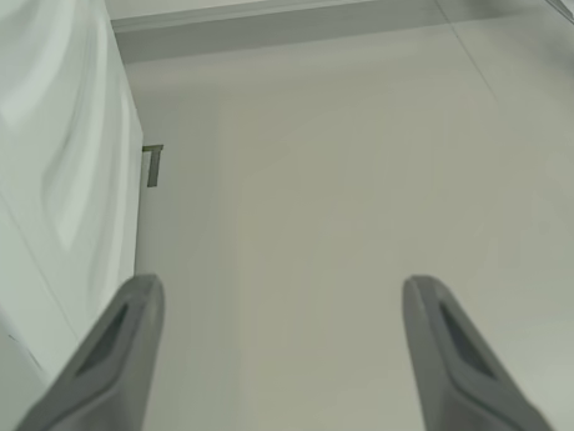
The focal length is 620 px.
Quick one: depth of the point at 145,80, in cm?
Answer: 92.2 centimeters
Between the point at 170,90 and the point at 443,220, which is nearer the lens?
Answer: the point at 443,220
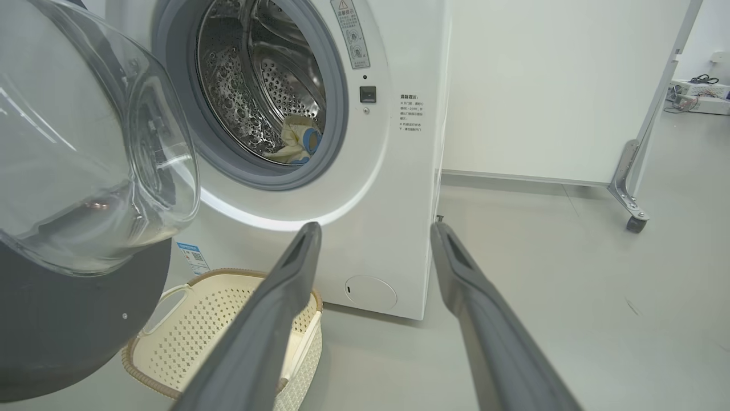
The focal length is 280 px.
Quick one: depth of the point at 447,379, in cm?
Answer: 50.2 centimeters
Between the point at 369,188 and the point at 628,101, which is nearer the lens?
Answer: the point at 369,188
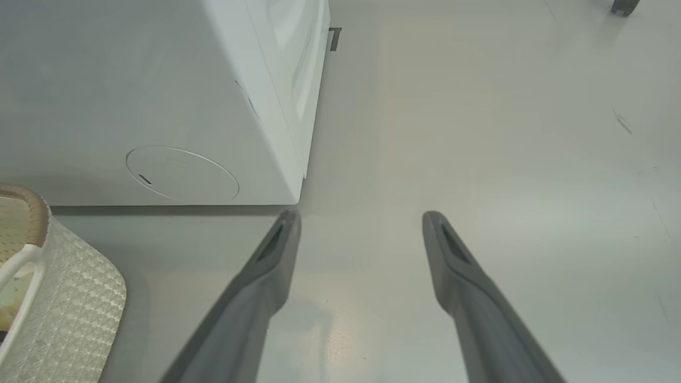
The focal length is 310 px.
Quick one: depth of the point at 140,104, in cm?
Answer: 25.4 centimeters
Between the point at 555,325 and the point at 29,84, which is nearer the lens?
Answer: the point at 29,84
